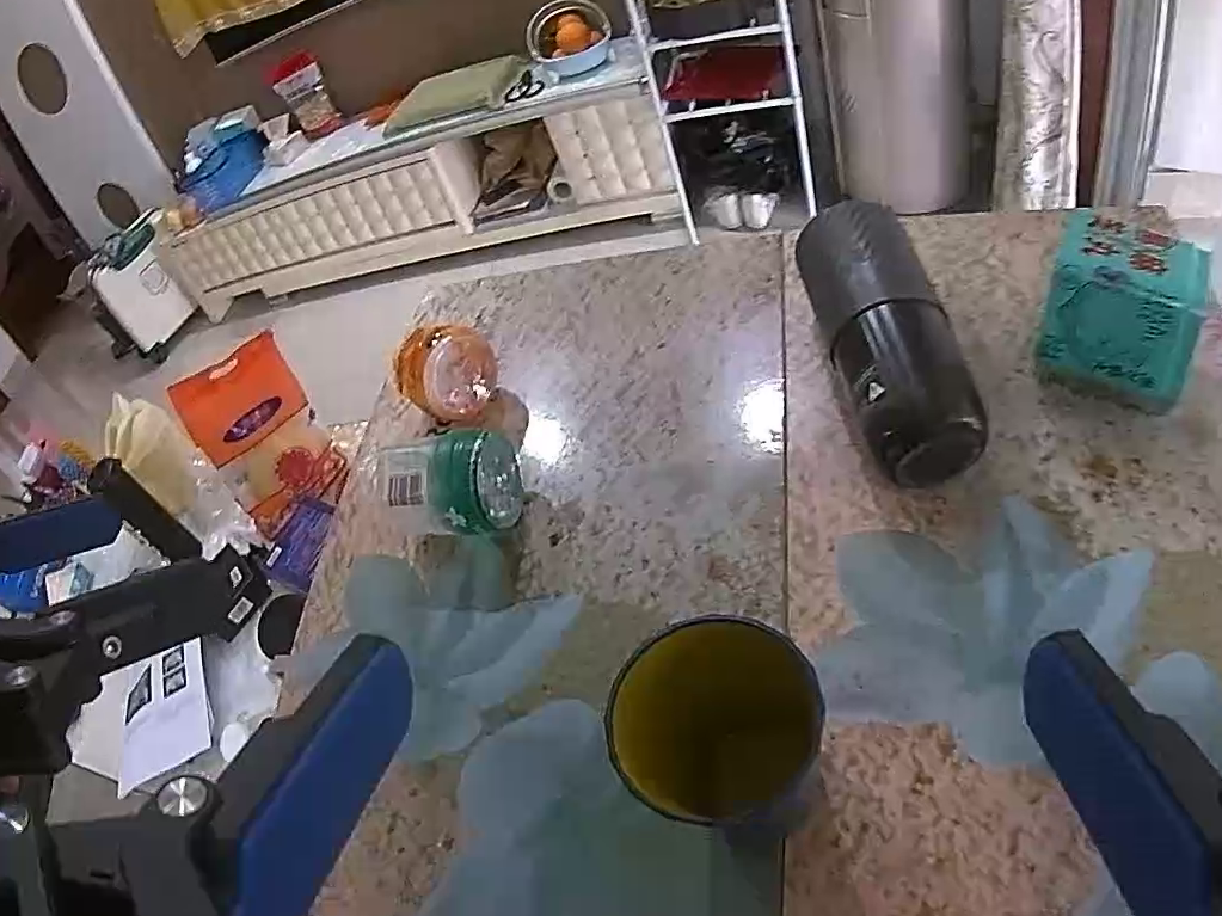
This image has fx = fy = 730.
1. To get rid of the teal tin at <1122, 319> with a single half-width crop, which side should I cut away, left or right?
right
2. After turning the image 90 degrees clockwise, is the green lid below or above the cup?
above
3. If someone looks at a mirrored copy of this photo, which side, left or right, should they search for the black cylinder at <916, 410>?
left
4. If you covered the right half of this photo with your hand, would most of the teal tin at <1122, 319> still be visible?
no
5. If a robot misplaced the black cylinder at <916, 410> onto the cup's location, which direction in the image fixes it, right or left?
right
